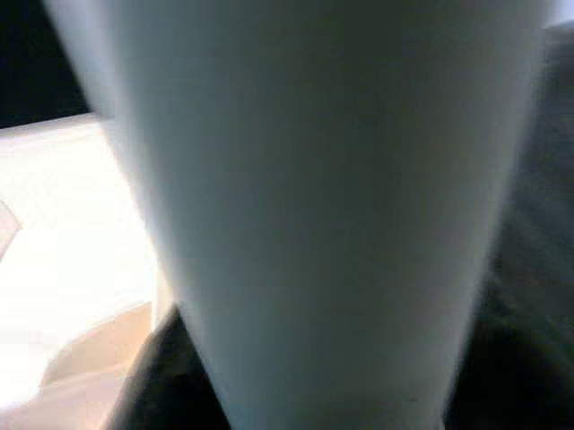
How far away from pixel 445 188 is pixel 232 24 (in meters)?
0.035

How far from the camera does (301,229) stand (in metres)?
0.048

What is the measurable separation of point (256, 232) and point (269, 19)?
26 millimetres

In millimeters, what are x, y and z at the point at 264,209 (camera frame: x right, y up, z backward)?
(-3, 0, -48)

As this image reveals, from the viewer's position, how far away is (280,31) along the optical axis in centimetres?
3.7

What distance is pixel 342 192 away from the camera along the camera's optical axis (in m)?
0.046

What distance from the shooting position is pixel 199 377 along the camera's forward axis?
0.062 m

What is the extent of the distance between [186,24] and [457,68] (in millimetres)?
32

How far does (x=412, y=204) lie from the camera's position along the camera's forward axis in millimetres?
48

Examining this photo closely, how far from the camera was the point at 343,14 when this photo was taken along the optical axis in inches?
1.41

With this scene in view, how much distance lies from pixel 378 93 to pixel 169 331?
0.178 feet

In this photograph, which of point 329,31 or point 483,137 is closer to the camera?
point 329,31

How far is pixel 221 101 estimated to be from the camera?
0.137ft

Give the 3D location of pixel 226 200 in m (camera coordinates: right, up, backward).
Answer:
(-0.008, 0.001, -0.047)

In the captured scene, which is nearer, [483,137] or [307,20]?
[307,20]

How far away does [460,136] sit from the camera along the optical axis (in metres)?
0.049

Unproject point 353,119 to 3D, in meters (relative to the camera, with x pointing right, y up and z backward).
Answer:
(0.008, 0.011, -0.042)

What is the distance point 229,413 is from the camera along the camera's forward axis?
0.064 metres
